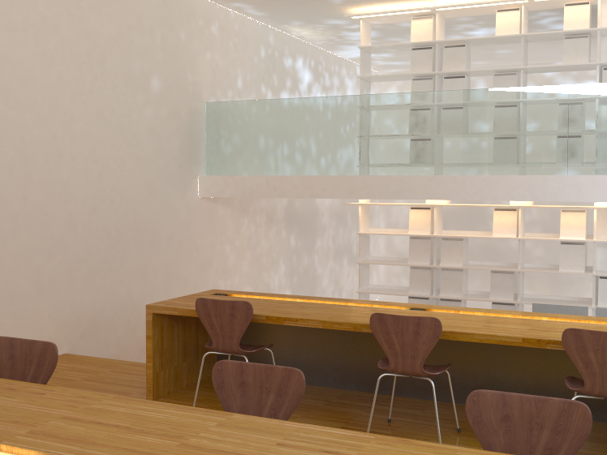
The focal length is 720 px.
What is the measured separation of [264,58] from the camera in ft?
28.4

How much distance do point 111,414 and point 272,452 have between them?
0.65m

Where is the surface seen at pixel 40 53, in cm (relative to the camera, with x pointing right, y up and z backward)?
(-200, 133, -560)

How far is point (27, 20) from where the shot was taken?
548 centimetres

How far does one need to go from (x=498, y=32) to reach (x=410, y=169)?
1.94 m

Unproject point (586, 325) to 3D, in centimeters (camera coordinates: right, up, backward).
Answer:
(153, -53, -383)

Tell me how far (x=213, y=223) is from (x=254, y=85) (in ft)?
5.93

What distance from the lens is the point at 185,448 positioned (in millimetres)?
2075

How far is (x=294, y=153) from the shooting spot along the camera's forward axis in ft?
23.4

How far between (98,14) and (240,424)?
4.80 metres

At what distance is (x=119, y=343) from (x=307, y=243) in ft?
12.6

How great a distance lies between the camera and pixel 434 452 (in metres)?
2.01

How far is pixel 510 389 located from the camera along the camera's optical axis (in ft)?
14.2

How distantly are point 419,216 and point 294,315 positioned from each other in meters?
3.91

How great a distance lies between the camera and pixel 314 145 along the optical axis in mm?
7024

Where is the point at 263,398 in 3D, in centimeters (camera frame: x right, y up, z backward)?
(-15, -63, -266)

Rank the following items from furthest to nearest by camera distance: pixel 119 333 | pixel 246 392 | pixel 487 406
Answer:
pixel 119 333 → pixel 246 392 → pixel 487 406

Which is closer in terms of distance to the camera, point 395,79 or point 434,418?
point 434,418

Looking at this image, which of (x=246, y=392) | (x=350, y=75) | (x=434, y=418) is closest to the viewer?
(x=246, y=392)

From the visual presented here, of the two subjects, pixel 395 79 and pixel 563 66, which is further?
pixel 395 79

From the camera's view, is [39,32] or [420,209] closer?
[39,32]

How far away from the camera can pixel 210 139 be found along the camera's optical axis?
24.8 ft

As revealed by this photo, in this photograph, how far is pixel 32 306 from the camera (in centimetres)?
561
